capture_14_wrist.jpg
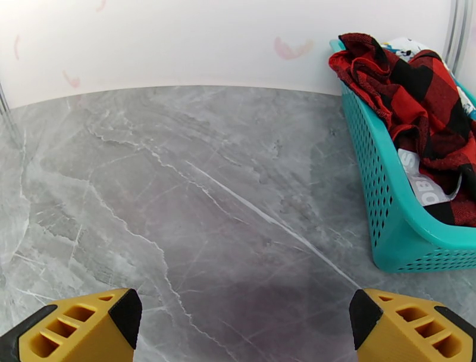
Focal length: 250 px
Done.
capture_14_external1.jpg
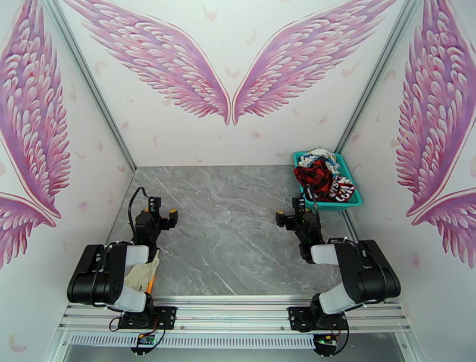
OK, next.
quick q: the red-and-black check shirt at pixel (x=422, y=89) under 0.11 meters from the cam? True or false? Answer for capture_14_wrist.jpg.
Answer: false
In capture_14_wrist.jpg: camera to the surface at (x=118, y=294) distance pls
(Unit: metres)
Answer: 0.078
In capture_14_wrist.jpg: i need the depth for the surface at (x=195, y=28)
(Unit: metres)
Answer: 0.354
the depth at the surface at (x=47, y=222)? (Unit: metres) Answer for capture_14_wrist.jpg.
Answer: 0.210
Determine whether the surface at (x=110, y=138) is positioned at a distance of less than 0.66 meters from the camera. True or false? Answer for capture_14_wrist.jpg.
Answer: true
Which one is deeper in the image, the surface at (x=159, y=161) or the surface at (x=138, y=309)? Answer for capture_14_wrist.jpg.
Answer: surface at (x=159, y=161)
